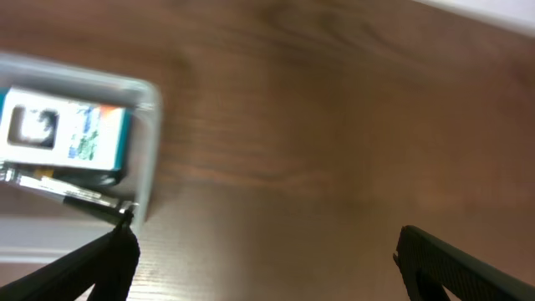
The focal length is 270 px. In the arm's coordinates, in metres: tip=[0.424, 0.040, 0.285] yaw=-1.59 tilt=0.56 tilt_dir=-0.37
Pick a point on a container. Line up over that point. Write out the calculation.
Container: at (45, 229)
Spot straight below the gripper: (221, 192)
Gap right in the image ~ -0.218 m
Gap up in the image ~ -0.045 m
Image right, in the arm's axes = (cos(yaw), sin(yaw)) = (cos(-1.59), sin(-1.59)) = (-0.019, -1.000)
Image up, in the arm's axes = (-sin(yaw), cos(yaw)) = (1.000, -0.019)
Move = gap right * image right + gap up * image up = -0.218 * (-0.019, -1.000) + (-0.045) * (1.000, -0.019) = (-0.041, 0.219) m
Goal = tip + move = (0.424, 0.040) + (-0.041, 0.219) = (0.383, 0.259) m
Distance to move = sqrt((-0.041)**2 + 0.219**2) = 0.223 m
Lined up before the move (within 0.02 m)? 0.223 >= 0.02, so no
